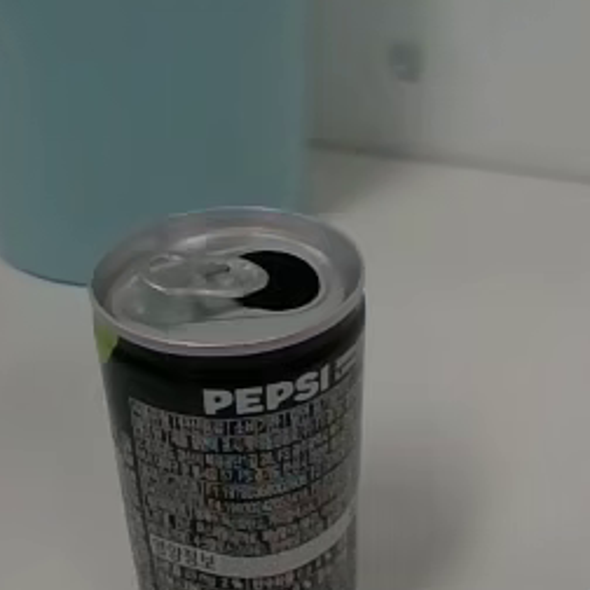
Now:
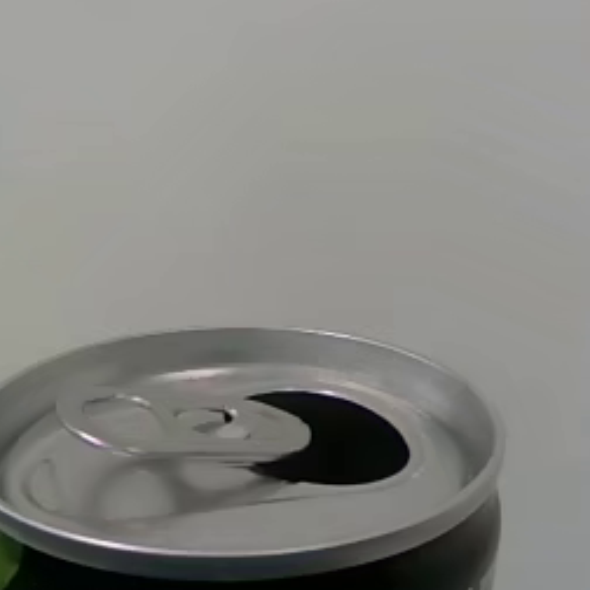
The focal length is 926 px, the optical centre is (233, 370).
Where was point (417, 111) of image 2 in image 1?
out of view
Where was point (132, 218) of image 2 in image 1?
out of view
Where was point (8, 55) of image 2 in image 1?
out of view
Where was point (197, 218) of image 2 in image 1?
out of view
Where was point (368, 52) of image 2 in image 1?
out of view
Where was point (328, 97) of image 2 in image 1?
out of view
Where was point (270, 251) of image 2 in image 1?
out of view
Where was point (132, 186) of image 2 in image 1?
out of view
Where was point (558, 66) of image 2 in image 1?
out of view
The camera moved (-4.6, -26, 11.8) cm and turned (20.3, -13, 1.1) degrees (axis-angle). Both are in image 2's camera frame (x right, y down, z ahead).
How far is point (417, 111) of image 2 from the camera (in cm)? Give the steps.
In image 1: out of view, so can't triangulate
Depth ~ 33.6 cm
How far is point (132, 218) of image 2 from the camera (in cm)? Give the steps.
In image 1: out of view, so can't triangulate
Depth ~ 40.3 cm
